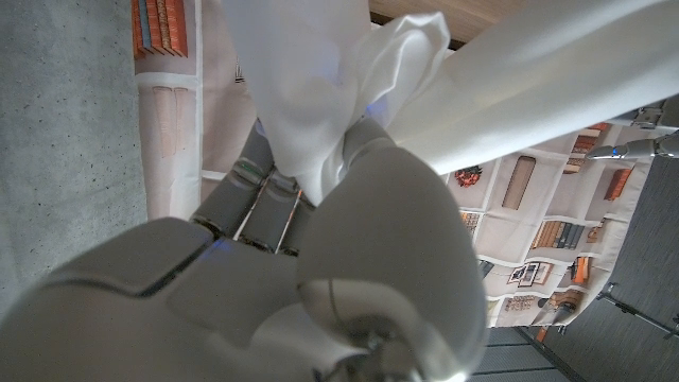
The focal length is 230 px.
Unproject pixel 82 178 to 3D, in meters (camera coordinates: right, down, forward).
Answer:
(-0.579, -0.038, 0.539)

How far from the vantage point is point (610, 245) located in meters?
0.91

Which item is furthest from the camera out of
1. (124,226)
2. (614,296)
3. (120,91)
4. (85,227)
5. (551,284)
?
(614,296)

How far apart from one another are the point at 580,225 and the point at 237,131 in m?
1.17

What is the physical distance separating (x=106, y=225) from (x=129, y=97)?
33.7 centimetres

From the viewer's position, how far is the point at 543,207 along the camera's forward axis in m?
0.76

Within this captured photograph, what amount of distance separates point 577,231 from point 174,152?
1.29 m

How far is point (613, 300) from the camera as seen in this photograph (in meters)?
1.53

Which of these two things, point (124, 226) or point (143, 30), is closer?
point (143, 30)

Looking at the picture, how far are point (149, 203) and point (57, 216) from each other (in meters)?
0.17

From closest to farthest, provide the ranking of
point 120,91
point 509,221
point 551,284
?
point 120,91 < point 509,221 < point 551,284

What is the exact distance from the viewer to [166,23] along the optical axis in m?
0.45

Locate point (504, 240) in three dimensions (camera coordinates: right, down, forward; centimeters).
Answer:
(58.3, 13.9, 80.8)

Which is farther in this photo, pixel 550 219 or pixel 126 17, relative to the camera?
pixel 550 219

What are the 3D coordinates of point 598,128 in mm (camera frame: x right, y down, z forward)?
(852, -202, 759)

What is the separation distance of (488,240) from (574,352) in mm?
1728

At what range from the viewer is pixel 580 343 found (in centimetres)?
166.2

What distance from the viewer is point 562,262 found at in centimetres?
88.2

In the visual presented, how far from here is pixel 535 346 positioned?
1907 mm

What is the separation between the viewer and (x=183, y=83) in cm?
49.9

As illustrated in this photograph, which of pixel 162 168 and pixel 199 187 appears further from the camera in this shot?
pixel 199 187

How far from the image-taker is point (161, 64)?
1.516 feet

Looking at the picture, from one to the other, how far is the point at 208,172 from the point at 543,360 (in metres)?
2.59
